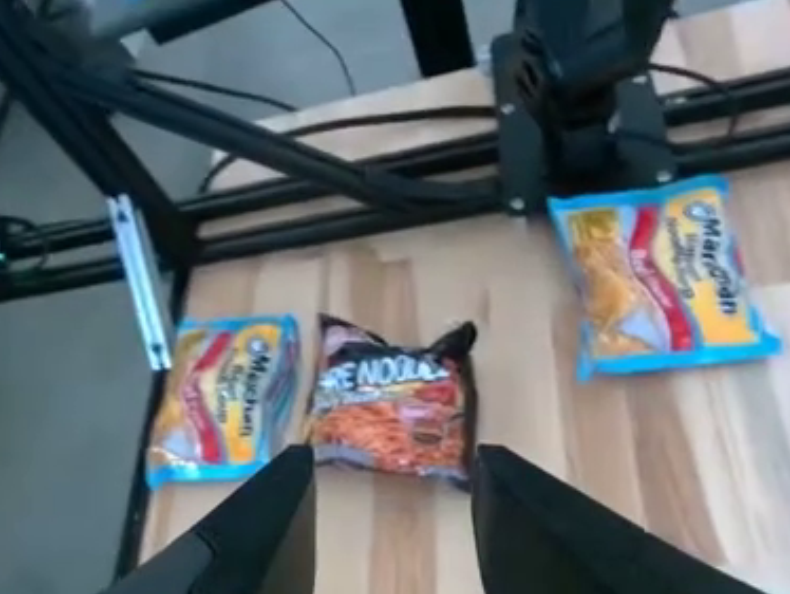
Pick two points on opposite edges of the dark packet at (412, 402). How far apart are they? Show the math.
Actual size ≈ 11.5 cm
Edges: (310, 396), (476, 406)
Size in the image = √((476 - 310)² + (406 - 396)²) = 166 px
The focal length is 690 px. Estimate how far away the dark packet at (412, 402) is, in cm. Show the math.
Distance from the camera = focal length · actual size / size in the image = 690 · 11.5 / 166 = 47.8 cm
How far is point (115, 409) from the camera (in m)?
1.67
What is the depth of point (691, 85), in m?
0.54
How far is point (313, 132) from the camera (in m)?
0.66
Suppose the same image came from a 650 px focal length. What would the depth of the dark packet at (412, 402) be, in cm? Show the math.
Distance from the camera = focal length · actual size / size in the image = 650 · 11.5 / 166 = 45.0 cm
